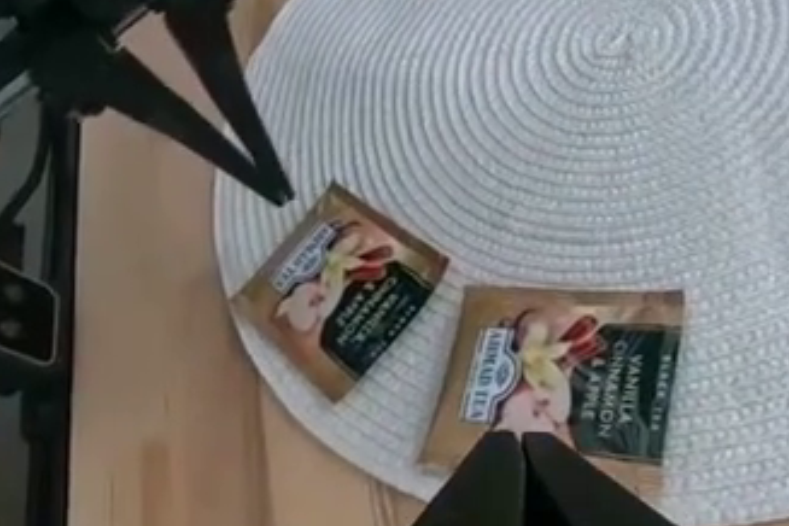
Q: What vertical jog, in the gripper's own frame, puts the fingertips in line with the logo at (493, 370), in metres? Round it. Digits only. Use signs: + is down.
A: 0.05
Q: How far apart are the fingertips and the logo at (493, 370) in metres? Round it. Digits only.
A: 0.14
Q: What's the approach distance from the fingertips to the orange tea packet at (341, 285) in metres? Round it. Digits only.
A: 0.18
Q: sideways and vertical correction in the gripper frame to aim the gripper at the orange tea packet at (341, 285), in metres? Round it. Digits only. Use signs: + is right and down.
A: -0.05, 0.03
